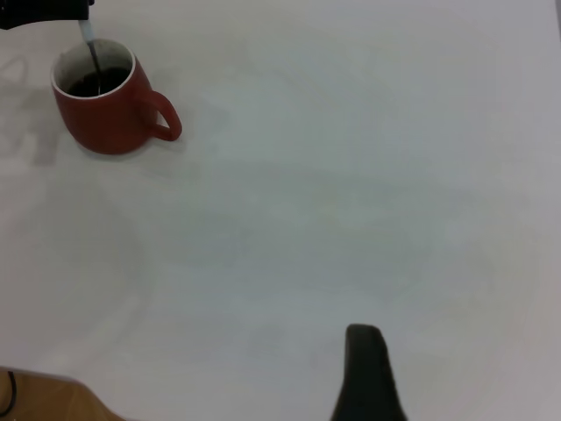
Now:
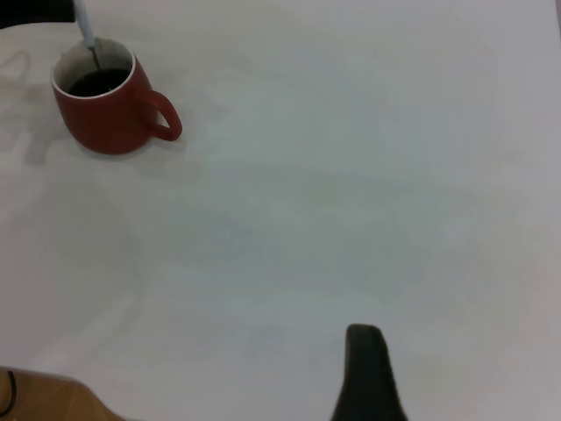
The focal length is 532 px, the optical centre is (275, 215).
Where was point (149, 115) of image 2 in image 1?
[149, 115]
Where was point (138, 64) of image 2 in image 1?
[137, 64]
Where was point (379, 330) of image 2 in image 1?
[378, 330]
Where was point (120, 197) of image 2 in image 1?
[120, 198]
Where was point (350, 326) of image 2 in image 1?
[349, 326]
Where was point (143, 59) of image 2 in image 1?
[143, 59]
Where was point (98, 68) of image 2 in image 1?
[98, 69]
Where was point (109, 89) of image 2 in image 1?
[109, 90]
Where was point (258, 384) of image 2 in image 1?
[258, 384]
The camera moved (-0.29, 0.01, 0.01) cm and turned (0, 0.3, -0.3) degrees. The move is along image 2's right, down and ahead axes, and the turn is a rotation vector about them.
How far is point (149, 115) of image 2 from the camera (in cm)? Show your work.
Match in image 1: (149, 115)
Lens distortion: small
With the camera's turn undone = (149, 115) rotated by (0, -0.3, 0.3) degrees = (147, 114)
Parallax in x = 147 - 149 = -2 px, too small to triangulate
Estimated depth: about 54.1 cm
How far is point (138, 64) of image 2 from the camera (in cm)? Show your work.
Match in image 1: (137, 64)
Lens distortion: small
With the camera's turn undone = (137, 64) rotated by (0, -0.3, 0.3) degrees = (135, 63)
Parallax in x = 135 - 138 = -3 px, too small to triangulate
Estimated depth: about 52.6 cm
